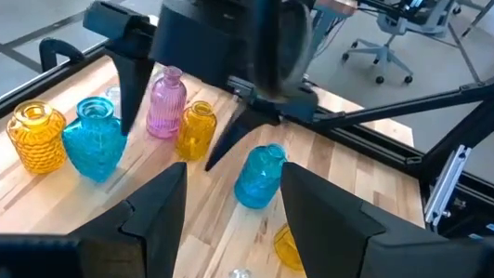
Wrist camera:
Is it false that the amber-yellow vase at (x=36, y=124) sits right of the photo's centre?
Answer: Yes.
If you stood in front of the camera looking at it, would the tall pink ribbed vase at (x=168, y=89) be on your left?
Answer: No.
Which side of the amber-yellow vase at (x=36, y=124), left or right from the camera's view, can a gripper come in from sideways with no risk of bumping the tall pink ribbed vase at (x=168, y=89)?
Answer: Left.
